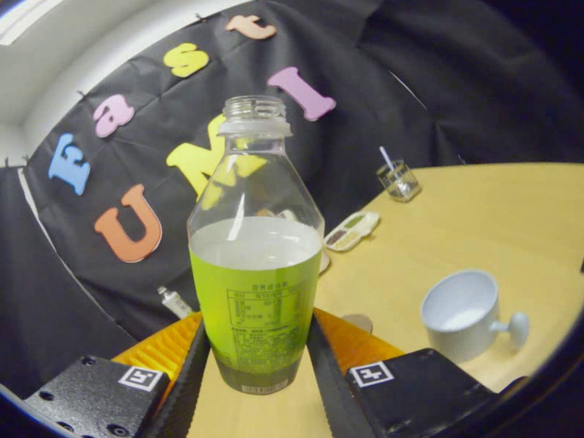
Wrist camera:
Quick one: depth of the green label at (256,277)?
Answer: 90 millimeters
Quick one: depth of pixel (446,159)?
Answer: 881 millimeters
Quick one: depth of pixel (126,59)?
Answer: 684 millimeters
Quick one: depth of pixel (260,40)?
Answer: 747 millimeters
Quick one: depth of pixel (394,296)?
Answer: 330 millimeters
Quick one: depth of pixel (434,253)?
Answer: 355 millimeters
